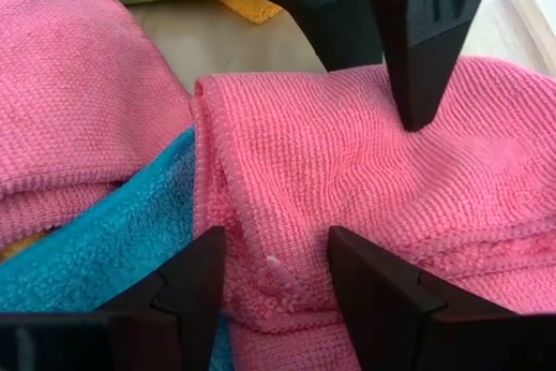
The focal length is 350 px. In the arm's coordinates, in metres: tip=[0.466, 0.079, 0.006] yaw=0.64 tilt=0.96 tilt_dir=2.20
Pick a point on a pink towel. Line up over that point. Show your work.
Pink towel: pixel (268, 252)
Where the gripper would land: (282, 240)
Offset right in the picture: about -0.004 m
Offset up in the picture: about -0.006 m
Picture right, in the arm's axes = (cos(yaw), sin(yaw)) = (cos(0.64), sin(0.64)) = (0.802, 0.597)
Picture up, in the arm's axes = (-sin(yaw), cos(yaw)) = (-0.597, 0.802)
Move = offset right * picture right + offset up * picture up = -0.004 * (0.802, 0.597) + (-0.006) * (-0.597, 0.802) = (0.000, -0.007) m
Goal = tip + move = (0.466, 0.079) + (0.000, -0.007) = (0.466, 0.072) m
Length of the move = sqrt(0.000^2 + (-0.007)^2) = 0.007 m
Lined up to begin with (within 0.02 m)? 0.007 < 0.02, so yes
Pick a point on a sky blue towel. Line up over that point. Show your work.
Sky blue towel: pixel (113, 265)
Where the gripper would land: (282, 240)
Offset right in the picture: about -0.049 m
Offset up in the picture: about -0.010 m
Picture right, in the arm's axes = (cos(yaw), sin(yaw)) = (cos(0.64), sin(0.64)) = (0.802, 0.597)
Picture up, in the arm's axes = (-sin(yaw), cos(yaw)) = (-0.597, 0.802)
Move = offset right * picture right + offset up * picture up = -0.049 * (0.802, 0.597) + (-0.010) * (-0.597, 0.802) = (-0.033, -0.037) m
Goal = tip + move = (0.466, 0.079) + (-0.033, -0.037) = (0.433, 0.042) m
Length of the move = sqrt((-0.033)^2 + (-0.037)^2) = 0.050 m
Lined up to begin with (within 0.02 m)? 0.050 >= 0.02, so no
